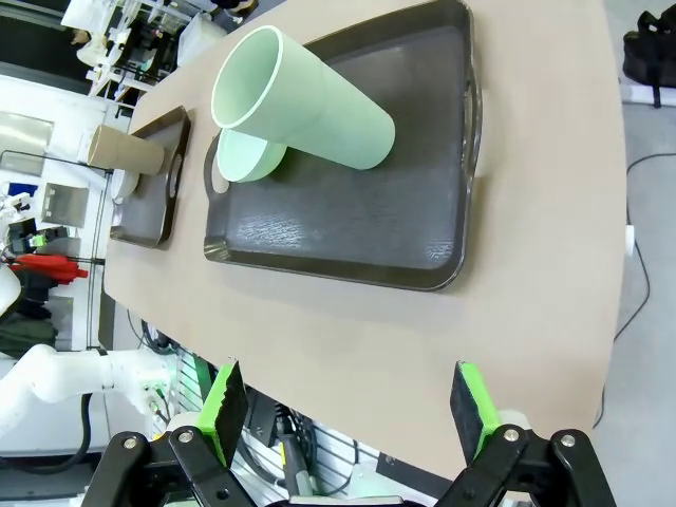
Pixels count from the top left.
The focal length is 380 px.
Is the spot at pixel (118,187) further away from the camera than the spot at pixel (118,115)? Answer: no
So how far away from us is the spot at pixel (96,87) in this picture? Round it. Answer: approximately 2.6 m
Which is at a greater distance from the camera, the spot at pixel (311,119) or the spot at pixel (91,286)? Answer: the spot at pixel (91,286)
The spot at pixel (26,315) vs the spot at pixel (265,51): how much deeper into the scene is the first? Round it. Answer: approximately 2.8 m
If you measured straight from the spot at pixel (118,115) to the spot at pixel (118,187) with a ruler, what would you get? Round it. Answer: approximately 3.1 m
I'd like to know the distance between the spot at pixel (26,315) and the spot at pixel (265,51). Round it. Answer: approximately 4.4 m
